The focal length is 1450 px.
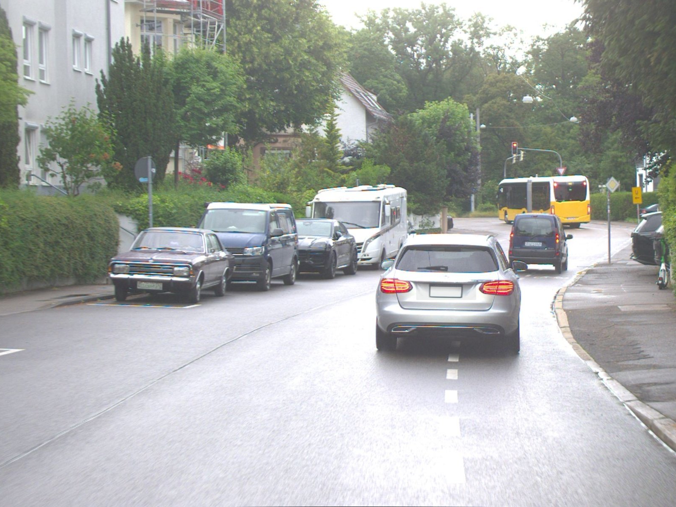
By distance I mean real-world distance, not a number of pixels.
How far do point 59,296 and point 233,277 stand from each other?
374cm

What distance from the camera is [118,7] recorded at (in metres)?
44.5

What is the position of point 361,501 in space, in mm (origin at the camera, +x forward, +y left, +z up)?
(8298, -132, -1412)

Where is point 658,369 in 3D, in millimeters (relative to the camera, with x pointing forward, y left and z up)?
(16375, -3637, -1308)

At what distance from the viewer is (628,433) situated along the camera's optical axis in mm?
11245

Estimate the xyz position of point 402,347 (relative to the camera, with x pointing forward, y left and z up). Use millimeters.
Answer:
(17281, -767, -1108)

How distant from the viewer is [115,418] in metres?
12.0

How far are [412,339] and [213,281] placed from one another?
1201cm

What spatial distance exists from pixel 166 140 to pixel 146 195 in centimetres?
163

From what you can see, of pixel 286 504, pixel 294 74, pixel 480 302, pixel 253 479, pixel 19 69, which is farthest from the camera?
pixel 294 74

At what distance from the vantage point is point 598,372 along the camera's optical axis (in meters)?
16.2

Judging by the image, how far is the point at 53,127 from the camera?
1569 inches

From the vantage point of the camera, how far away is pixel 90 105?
4175cm

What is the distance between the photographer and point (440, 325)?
1650 cm

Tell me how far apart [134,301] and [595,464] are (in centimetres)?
1900

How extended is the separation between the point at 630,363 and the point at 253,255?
54.7ft

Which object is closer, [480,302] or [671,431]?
[671,431]

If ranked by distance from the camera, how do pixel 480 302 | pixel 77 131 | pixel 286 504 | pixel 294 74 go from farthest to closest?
pixel 294 74, pixel 77 131, pixel 480 302, pixel 286 504

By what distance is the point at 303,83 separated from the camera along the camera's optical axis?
6363cm

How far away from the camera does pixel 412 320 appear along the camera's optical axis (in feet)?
54.5

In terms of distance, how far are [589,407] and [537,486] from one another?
166 inches

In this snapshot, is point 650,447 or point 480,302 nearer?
point 650,447

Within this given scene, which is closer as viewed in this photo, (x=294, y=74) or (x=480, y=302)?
(x=480, y=302)
